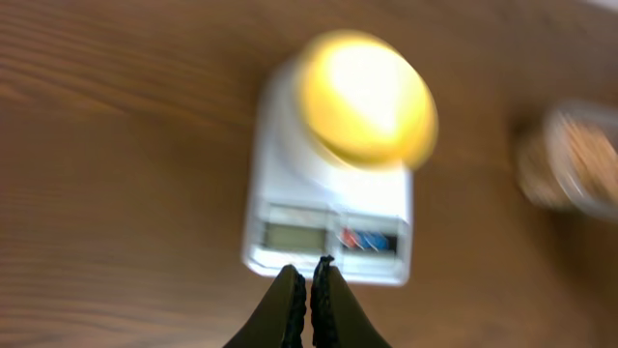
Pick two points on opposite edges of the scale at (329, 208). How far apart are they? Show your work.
Real span ≈ 16.2 cm
Edge pixels: (252, 165), (412, 178)
Span in the image = √((412 - 252)² + (178 - 165)²) = 161 px
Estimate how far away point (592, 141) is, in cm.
37.6
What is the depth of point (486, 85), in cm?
42.4
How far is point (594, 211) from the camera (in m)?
0.328
